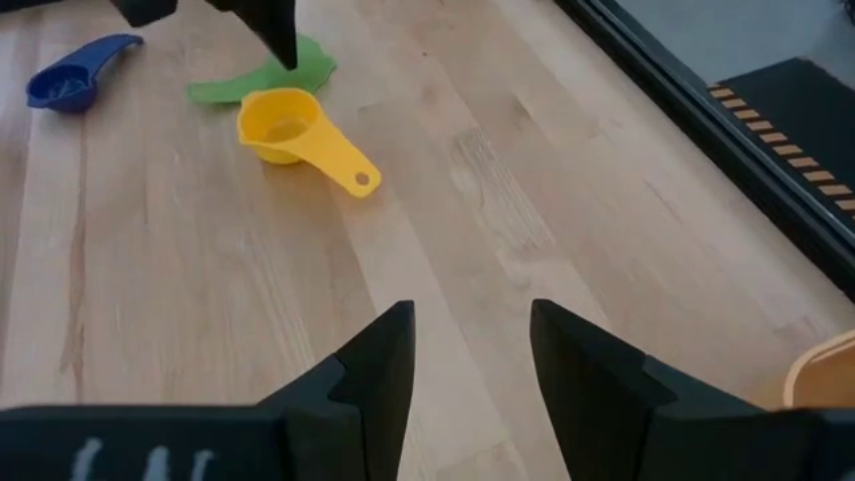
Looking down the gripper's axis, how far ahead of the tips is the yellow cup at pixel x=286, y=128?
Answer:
10.5 inches or so.
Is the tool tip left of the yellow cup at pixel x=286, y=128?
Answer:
no
